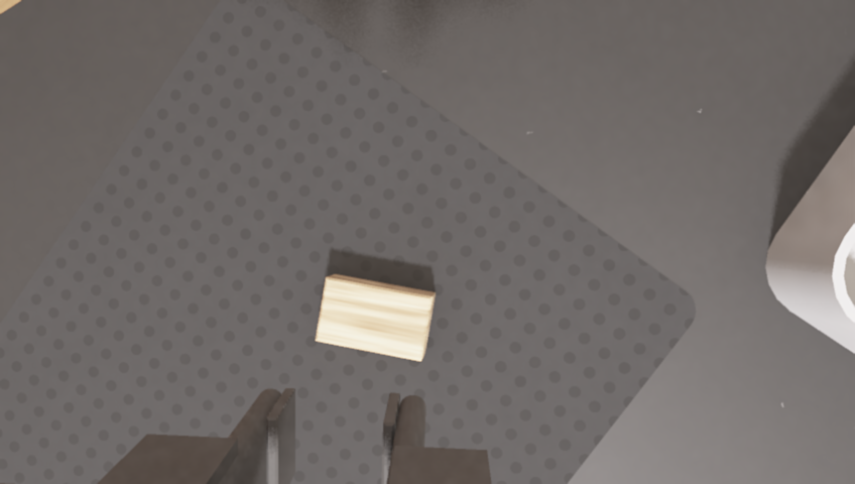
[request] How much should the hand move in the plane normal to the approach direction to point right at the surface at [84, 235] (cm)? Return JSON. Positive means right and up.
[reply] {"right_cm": -18.0, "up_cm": 1.1}
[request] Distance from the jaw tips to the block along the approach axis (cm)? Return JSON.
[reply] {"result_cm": 17.1}
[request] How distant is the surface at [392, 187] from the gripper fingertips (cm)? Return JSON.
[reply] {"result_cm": 20.5}
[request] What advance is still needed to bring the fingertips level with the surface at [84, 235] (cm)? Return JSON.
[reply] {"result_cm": 20.8}
